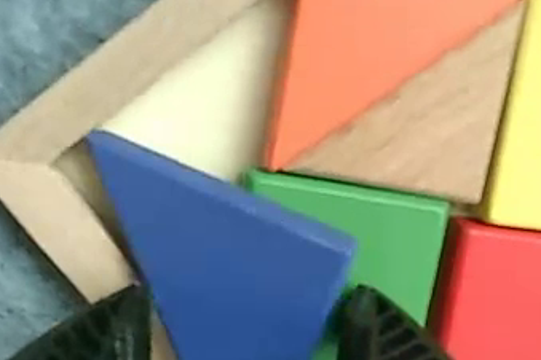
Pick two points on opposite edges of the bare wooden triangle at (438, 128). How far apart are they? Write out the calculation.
Actual size: about 2.2 cm
Edge pixels: (406, 83), (481, 190)
Size in the image = sqrt((481 - 406)^2 + (190 - 83)^2) = 131 px
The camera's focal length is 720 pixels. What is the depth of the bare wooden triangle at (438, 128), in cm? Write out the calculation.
Distance = focal length * actual size / size in the image = 720 * 2.2 / 131 = 12.1 cm
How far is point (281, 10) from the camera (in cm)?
12.2
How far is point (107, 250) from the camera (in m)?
0.123
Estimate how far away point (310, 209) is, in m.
0.121
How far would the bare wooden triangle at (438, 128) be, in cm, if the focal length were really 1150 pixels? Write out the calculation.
Distance = focal length * actual size / size in the image = 1150 * 2.2 / 131 = 19.3 cm
